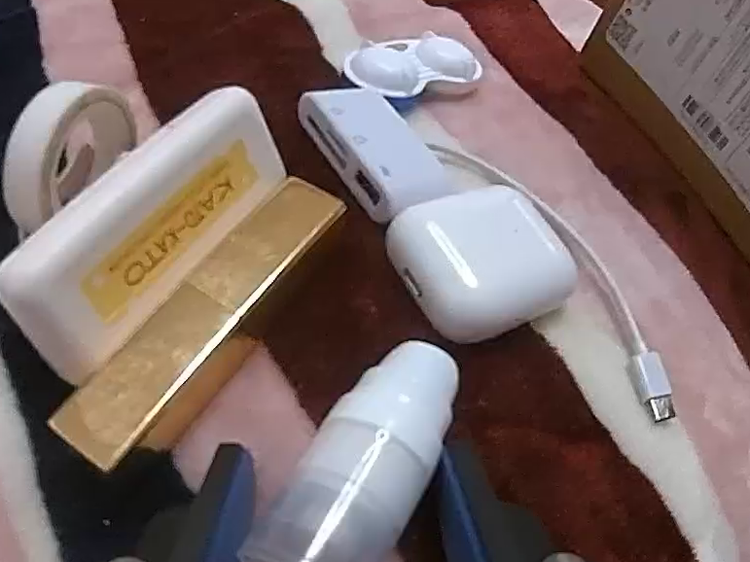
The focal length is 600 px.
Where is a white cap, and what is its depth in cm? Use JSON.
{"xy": [357, 473], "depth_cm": 10.7}
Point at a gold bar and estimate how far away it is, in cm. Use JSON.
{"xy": [206, 317], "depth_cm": 12.8}
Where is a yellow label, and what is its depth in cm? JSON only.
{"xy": [143, 229], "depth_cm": 13.0}
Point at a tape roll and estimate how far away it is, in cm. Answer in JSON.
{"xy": [70, 142], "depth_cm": 12.7}
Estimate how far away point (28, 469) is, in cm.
11.1
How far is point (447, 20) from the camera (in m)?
0.262
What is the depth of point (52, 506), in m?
0.108
